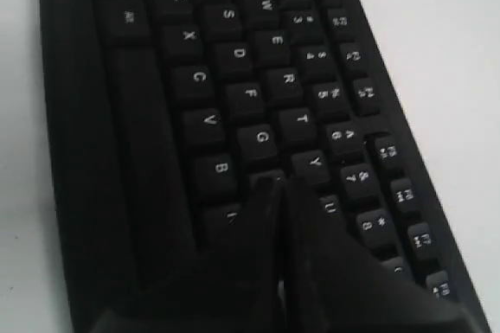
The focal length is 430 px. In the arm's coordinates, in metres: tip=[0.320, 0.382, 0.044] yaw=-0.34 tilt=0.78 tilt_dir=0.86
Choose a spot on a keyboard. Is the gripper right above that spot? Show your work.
Keyboard: at (214, 63)
Going straight down, the gripper lands at: (247, 237)
Offset right in the picture ≈ -0.015 m
Offset up in the picture ≈ 0.066 m
Picture right, in the arm's axes = (cos(yaw), sin(yaw)) = (cos(-0.34), sin(-0.34)) = (0.943, -0.333)
Picture up, in the arm's axes = (-sin(yaw), cos(yaw)) = (0.333, 0.943)
Move = offset right × picture right + offset up × picture up = -0.015 × (0.943, -0.333) + 0.066 × (0.333, 0.943) = (0.008, 0.067) m
Target = tip + move = (0.320, 0.382) + (0.008, 0.067) = (0.328, 0.449) m
Distance to move = √(0.008² + 0.067²) = 0.067 m
Lined up (within 0.02 m)? 0.067 ≥ 0.02, so no
